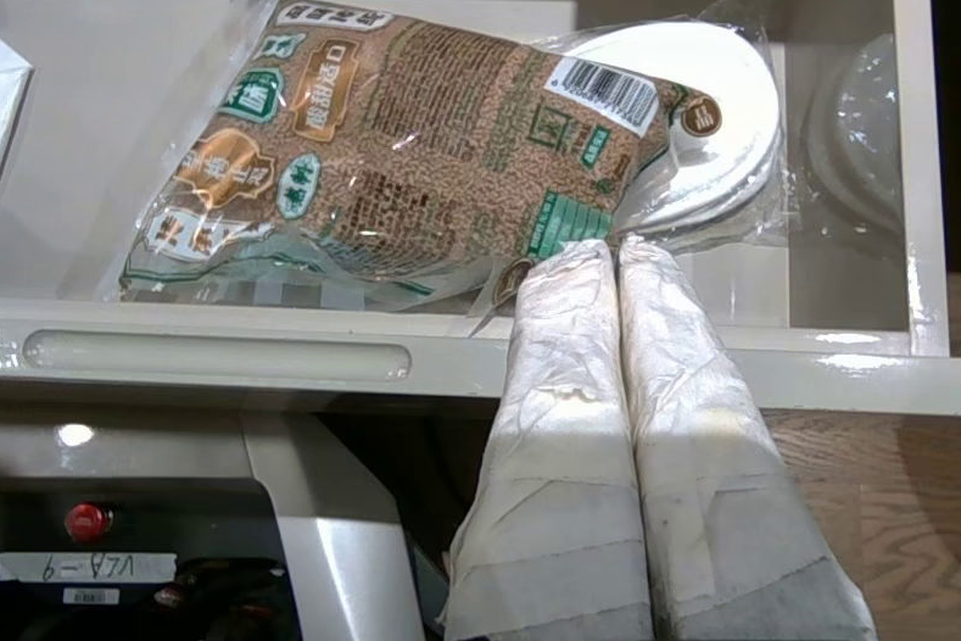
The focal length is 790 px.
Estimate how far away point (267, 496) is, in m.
0.574
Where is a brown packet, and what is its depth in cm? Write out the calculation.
Pixel: (429, 146)
Opposite edges: (385, 280), (444, 26)
Apparent size = sqrt((444 - 385)^2 + (280 - 26)^2) = 261 px
Physical size ≈ 12.8 cm
Depth = focal length * physical size / apparent size = 790 * 12.8 / 261 = 38.7 cm
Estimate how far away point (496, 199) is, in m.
0.362
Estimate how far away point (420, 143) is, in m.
0.375
